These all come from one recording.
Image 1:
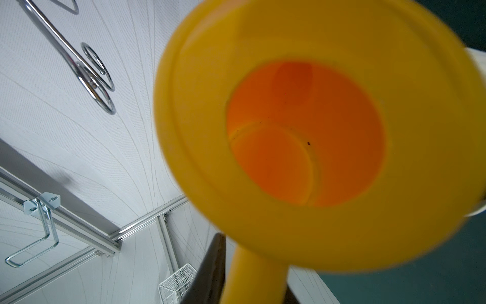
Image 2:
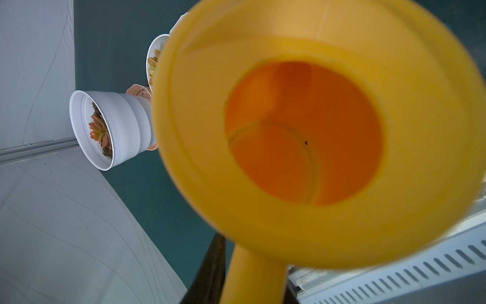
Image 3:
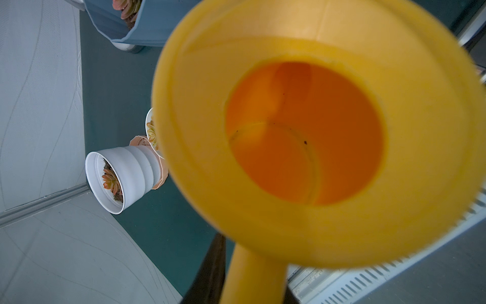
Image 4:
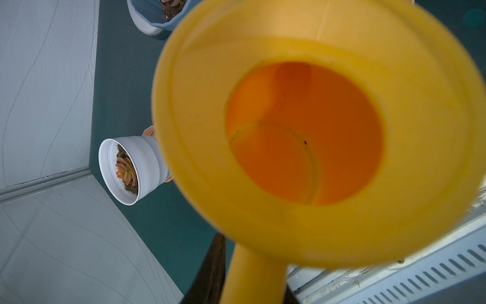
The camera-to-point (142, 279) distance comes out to 561 mm.
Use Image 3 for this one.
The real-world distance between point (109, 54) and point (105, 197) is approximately 329 mm.
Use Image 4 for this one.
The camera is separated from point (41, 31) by 400 mm.
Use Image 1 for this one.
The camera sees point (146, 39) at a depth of 384 mm.
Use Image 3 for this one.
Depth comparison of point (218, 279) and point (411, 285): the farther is point (411, 285).
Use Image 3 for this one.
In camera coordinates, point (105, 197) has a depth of 388 mm.
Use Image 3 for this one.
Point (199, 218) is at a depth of 416 mm.
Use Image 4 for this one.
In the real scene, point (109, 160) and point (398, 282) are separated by 544 mm, point to point.
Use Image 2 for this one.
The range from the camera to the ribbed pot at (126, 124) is 279 mm.
